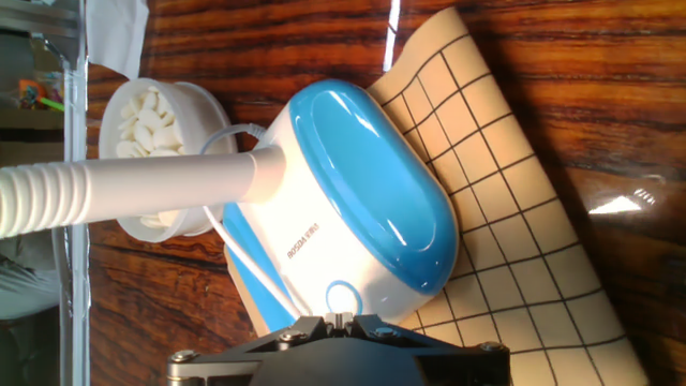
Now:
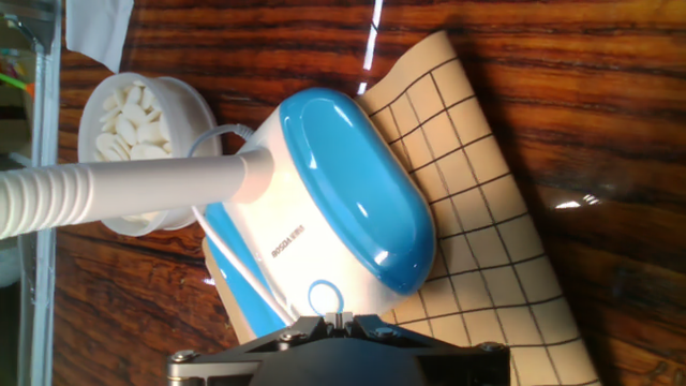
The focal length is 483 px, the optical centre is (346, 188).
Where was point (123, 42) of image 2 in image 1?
[141, 51]
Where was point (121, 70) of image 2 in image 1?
[139, 78]
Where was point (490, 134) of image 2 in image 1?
[509, 113]
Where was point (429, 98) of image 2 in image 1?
[441, 80]
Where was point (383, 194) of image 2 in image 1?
[398, 187]
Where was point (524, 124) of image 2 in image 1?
[548, 103]
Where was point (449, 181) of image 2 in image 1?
[468, 169]
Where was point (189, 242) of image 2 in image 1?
[211, 248]
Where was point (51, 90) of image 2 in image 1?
[79, 105]
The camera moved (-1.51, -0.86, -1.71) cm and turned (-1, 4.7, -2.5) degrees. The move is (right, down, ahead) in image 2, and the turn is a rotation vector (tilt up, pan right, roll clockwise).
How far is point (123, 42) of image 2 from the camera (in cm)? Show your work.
Match in image 1: (141, 51)
Lens distortion: small
Without the rotation = (141, 51) rotated by (1, -4.7, 2.5) degrees = (98, 26)
Disparity in x = 98 − 123 = -25 px
Pixels from centre = 98 − 346 = -248 px
Depth = (focal length × move right − pixels from centre × move ahead) ÷ disparity = (483 × (-1.51) − (-248) × (-1.71)) ÷ (-25) = (-729.33 − 424.08) ÷ (-25) = -1153.41 ÷ (-25) = 46.1 cm
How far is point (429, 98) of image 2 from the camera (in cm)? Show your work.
Match in image 1: (441, 80)
Lens distortion: small
Without the rotation = (441, 80) rotated by (1, -4.7, 2.5) degrees = (405, 76)
Disparity in x = 405 − 429 = -24 px
Pixels from centre = 405 − 346 = 59 px
Depth = (focal length × move right − pixels from centre × move ahead) ÷ disparity = (483 × (-1.51) − 59 × (-1.71)) ÷ (-24) = (-729.33 − (-100.89)) ÷ (-24) = -628.44 ÷ (-24) = 26.2 cm
